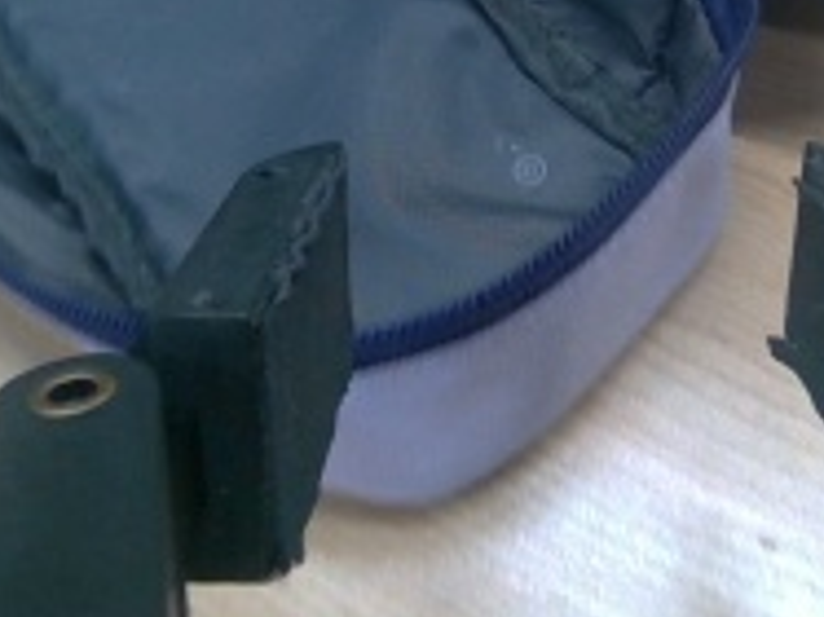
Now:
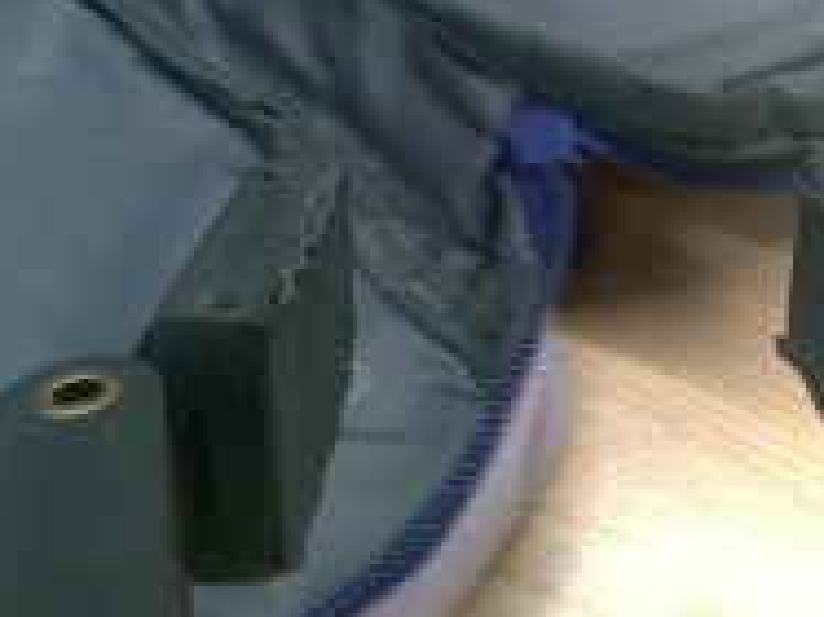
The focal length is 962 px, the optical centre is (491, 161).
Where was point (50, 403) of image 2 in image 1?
on the gripper
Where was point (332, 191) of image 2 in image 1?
on the gripper
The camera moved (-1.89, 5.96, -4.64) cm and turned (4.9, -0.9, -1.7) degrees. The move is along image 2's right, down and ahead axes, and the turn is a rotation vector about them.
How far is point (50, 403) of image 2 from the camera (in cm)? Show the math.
In image 1: it moves with the camera, so can't triangulate
Estimated depth ≈ 6.6 cm
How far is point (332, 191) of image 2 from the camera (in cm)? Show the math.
In image 1: it moves with the camera, so can't triangulate
Estimated depth ≈ 9.1 cm
